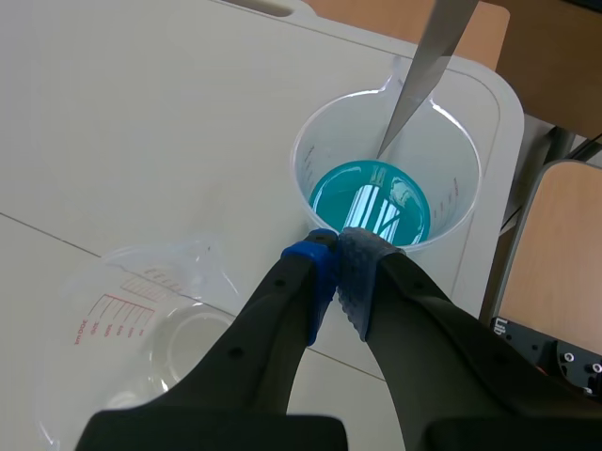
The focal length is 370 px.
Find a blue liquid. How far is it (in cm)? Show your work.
Location: (369, 194)
Opposite edges: (316, 185), (429, 213)
Span in the image = sqrt((429 - 316)^2 + (213 - 185)^2) = 116 px
Physical span: about 7.3 cm
Depth = focal length * physical span / span in the image = 370 * 7.3 / 116 = 23.3 cm
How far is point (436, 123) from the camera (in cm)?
19.7
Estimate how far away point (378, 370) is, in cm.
22.6
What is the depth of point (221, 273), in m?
0.251
